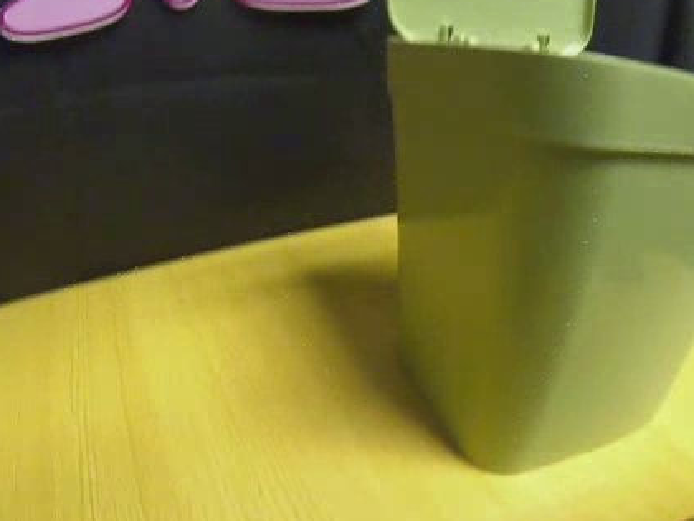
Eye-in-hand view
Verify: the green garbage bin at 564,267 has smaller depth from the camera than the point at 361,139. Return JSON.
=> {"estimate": true}
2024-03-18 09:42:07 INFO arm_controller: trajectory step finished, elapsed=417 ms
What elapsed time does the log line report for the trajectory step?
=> The log line reports an elapsed time of 417 ms.
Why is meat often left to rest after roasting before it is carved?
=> Resting helps the meat hold on to its juices when it is cut.
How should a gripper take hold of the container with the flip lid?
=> By its upper rim, gently.
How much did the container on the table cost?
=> I can't tell its price from the photo.
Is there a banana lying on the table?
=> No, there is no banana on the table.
